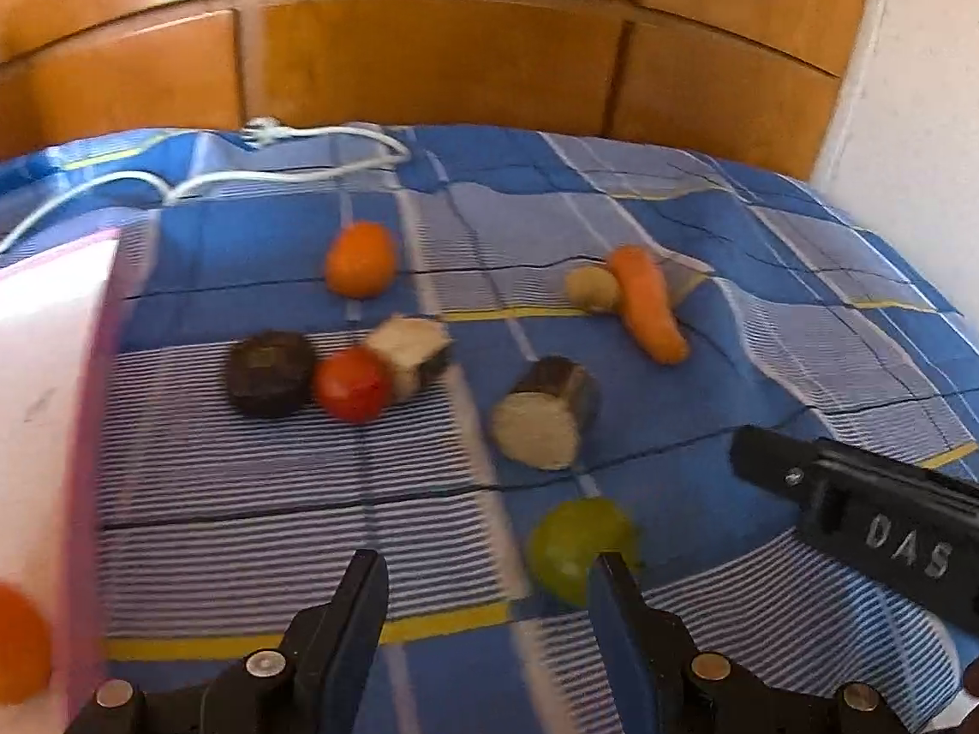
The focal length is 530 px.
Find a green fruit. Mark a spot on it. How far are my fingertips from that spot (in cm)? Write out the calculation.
Where the fingertips would meet: at (484, 561), depth ≈ 13.1 cm
Green fruit: at (573, 533), depth ≈ 14.7 cm
Forward = object depth - fingertip depth = 14.7 - 13.1 = 1.6 cm
Right of the fingertips ≈ 2.5 cm
Down from the fingertips ≈ -0.4 cm
Total distance = √(forward² + right² + down²) = √(1.6² + 2.5² + (-0.4)²) = 3.0 cm
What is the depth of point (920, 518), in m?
0.069
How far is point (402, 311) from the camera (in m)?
0.257
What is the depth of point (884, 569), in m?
0.075
